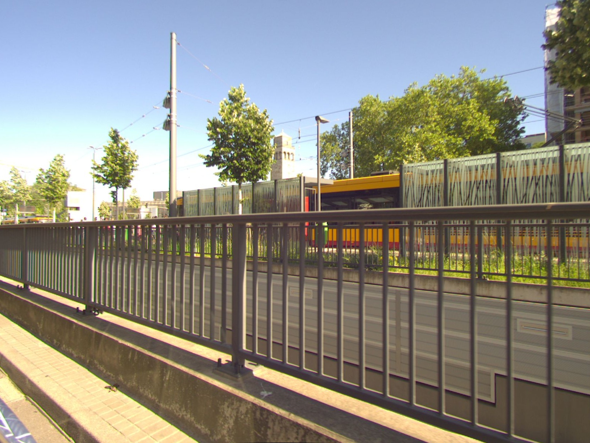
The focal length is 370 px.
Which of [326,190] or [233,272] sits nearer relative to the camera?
[233,272]

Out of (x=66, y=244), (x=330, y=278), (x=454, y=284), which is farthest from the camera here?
(x=330, y=278)

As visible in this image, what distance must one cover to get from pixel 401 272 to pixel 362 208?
21.0ft

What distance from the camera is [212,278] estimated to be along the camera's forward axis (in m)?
11.4

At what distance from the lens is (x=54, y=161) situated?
26.1 metres

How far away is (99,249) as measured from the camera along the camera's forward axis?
3700 mm

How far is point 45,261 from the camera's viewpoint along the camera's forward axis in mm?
4812

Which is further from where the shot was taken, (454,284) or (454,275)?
(454,275)

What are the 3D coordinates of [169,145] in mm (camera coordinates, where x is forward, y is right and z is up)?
(16164, -5574, 3261)

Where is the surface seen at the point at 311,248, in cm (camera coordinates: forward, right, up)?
(1297, 58, -92)

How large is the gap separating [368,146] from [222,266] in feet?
122

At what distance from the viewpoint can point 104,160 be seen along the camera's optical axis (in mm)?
18548

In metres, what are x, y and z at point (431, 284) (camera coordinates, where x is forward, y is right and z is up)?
(7.15, 2.62, -1.16)

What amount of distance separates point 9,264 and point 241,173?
774 cm

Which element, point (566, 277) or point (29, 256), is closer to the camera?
point (29, 256)

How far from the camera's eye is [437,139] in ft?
118

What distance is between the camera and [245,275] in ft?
34.2

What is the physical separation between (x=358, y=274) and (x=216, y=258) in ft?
18.3

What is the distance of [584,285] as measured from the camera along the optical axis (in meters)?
5.98

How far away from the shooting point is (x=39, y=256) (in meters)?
5.03

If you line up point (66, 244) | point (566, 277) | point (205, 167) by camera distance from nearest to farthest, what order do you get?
point (66, 244) → point (566, 277) → point (205, 167)

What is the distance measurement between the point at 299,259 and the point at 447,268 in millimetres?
3513

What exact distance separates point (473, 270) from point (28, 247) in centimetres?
785
